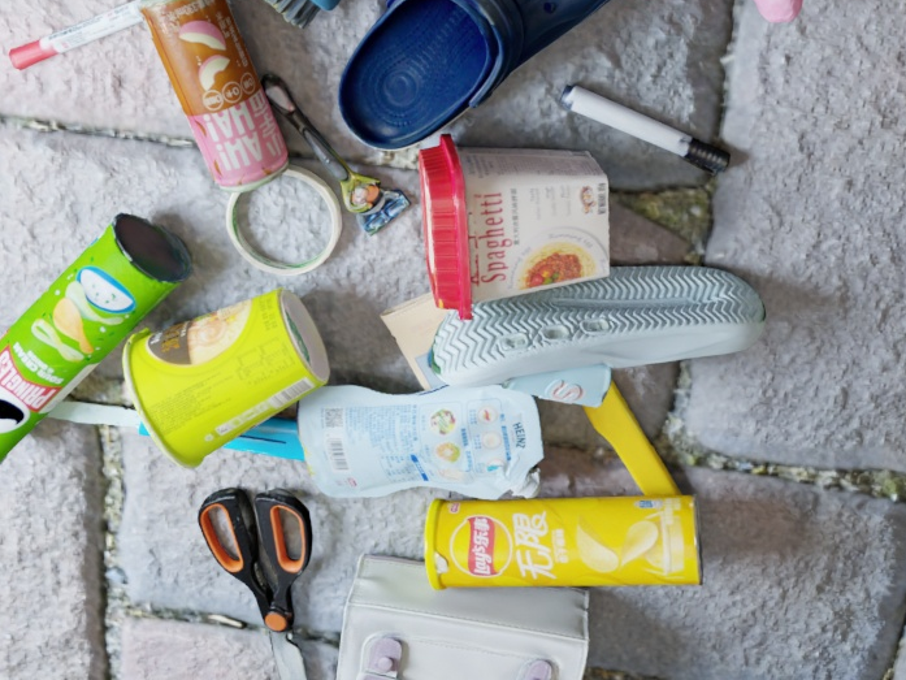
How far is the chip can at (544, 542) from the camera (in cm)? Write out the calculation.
Opposite edges: (425, 547), (699, 542)
True size across the line of sight ≈ 21.5 cm
Size in the image = √((699 - 425)² + (547 - 542)²) = 274 px
Focal length ≈ 1190 px
Depth = focal length · true size / size in the image = 1190 · 21.5 / 274 = 93.4 cm
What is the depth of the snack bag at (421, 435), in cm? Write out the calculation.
Opposite edges: (300, 441), (543, 441)
True size across the line of sight ≈ 18.8 cm
Size in the image = 543 - 300 = 243 px
Depth = focal length · true size / size in the image = 1190 · 18.8 / 243 = 92.1 cm
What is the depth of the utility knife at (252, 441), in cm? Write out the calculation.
Opposite edges: (59, 404), (300, 441)
True size across the line of sight ≈ 19.7 cm
Size in the image = √((300 - 59)² + (441 - 404)²) = 244 px
Depth = focal length · true size / size in the image = 1190 · 19.7 / 244 = 96.1 cm
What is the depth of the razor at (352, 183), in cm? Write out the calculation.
Opposite edges: (267, 73), (391, 220)
True size across the line of sight ≈ 14.1 cm
Size in the image = √((391 - 267)² + (220 - 73)²) = 192 px
Depth = focal length · true size / size in the image = 1190 · 14.1 / 192 = 87.4 cm
